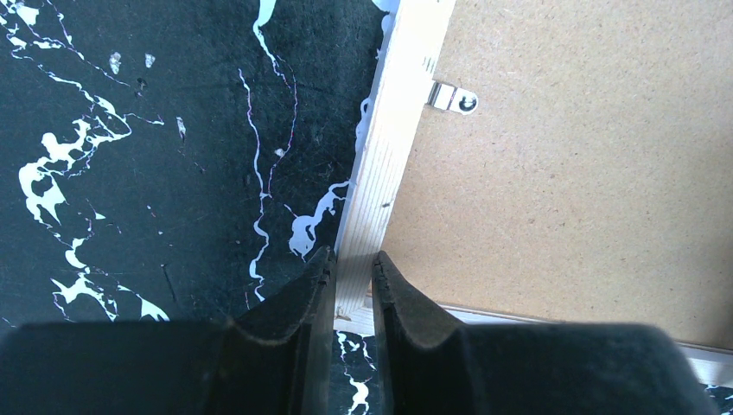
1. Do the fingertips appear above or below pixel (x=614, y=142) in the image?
below
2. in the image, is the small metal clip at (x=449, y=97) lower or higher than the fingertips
higher
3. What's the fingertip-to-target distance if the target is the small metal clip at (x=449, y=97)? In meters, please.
0.069 meters
